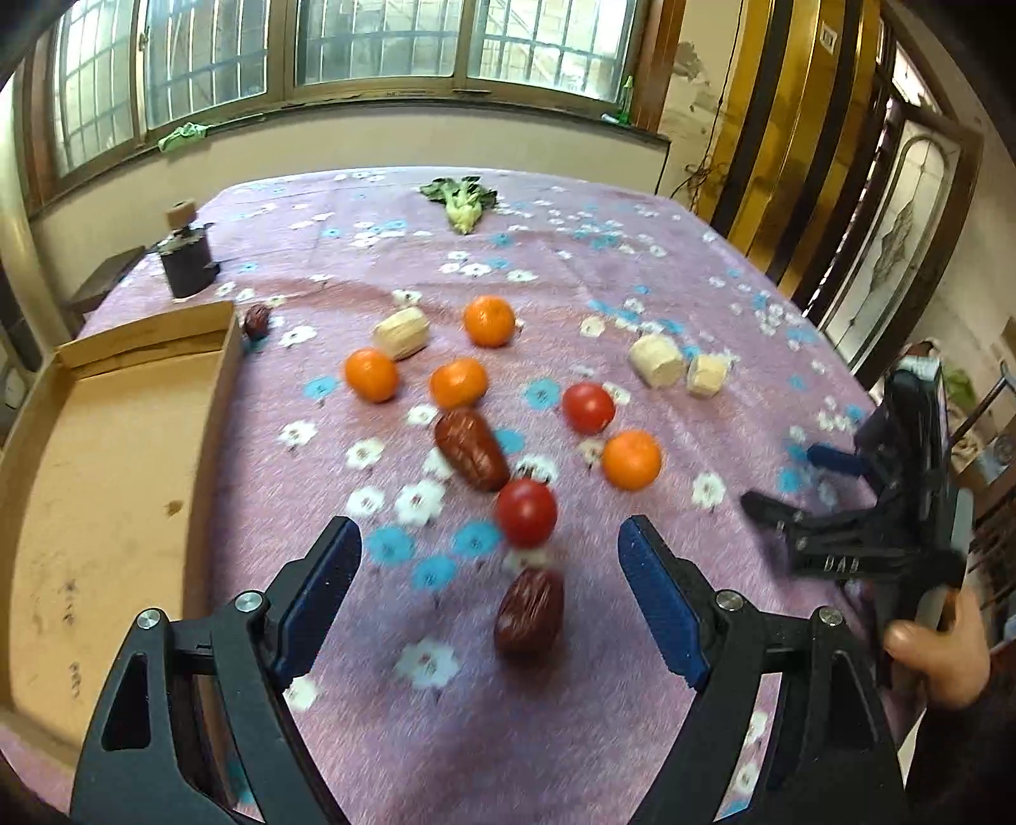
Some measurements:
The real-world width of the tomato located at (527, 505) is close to 2.8 centimeters.
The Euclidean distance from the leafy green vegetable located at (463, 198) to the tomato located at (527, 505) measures 40.3 centimeters.
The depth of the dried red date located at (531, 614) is 13.9 centimeters.
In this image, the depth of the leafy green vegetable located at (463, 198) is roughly 42.7 centimeters.
